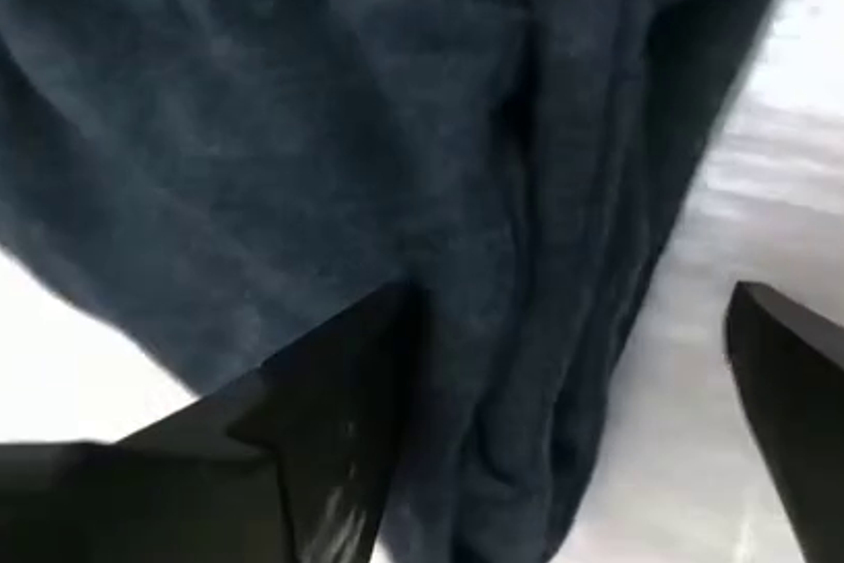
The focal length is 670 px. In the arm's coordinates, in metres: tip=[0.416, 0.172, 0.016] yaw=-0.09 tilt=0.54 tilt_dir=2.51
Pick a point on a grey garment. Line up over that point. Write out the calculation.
Grey garment: pixel (350, 44)
Going straight down, the gripper lands at: (580, 312)
Offset right in the image ~ -0.042 m
Offset up in the image ~ 0.045 m
Image right, in the arm's axes = (cos(yaw), sin(yaw)) = (cos(-0.09), sin(-0.09)) = (0.996, -0.090)
Image up, in the arm's axes = (-sin(yaw), cos(yaw)) = (0.090, 0.996)
Move = offset right * image right + offset up * image up = -0.042 * (0.996, -0.090) + 0.045 * (0.090, 0.996) = (-0.038, 0.049) m
Goal = tip + move = (0.416, 0.172) + (-0.038, 0.049) = (0.378, 0.221) m
Distance to move = sqrt((-0.038)**2 + 0.049**2) = 0.062 m
Lined up to begin with (within 0.02 m)? 0.062 >= 0.02, so no
